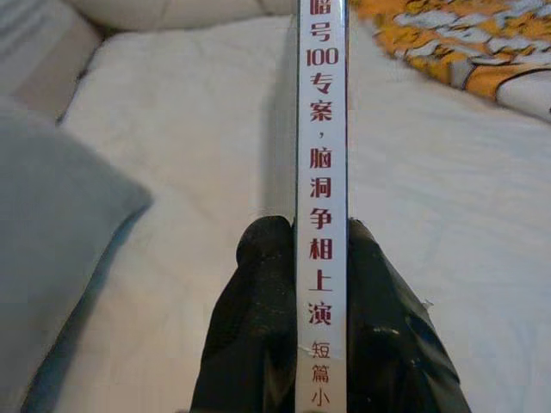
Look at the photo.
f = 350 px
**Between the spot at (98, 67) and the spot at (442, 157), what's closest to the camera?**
The spot at (442, 157).

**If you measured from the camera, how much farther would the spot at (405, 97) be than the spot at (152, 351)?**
0.306 m.

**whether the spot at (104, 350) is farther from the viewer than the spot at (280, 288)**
Yes.

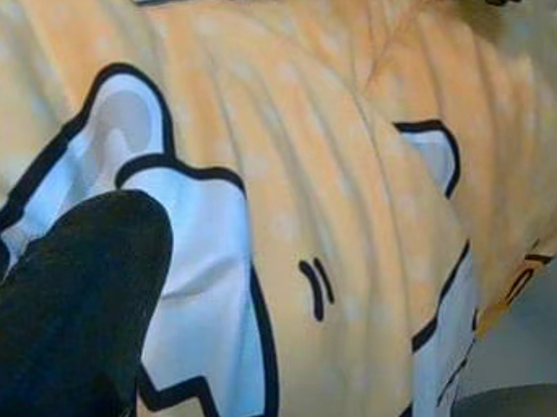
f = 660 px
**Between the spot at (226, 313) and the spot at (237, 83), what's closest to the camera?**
The spot at (226, 313).

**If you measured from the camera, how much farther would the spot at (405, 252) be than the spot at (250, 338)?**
0.066 m.

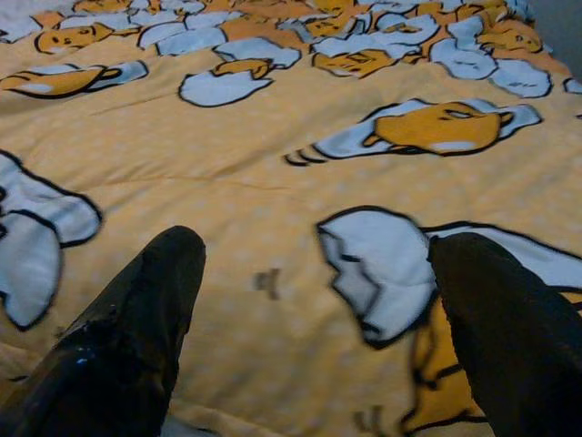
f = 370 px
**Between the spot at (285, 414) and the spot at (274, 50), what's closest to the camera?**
The spot at (285, 414).

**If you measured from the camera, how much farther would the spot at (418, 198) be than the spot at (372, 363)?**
0.056 m.

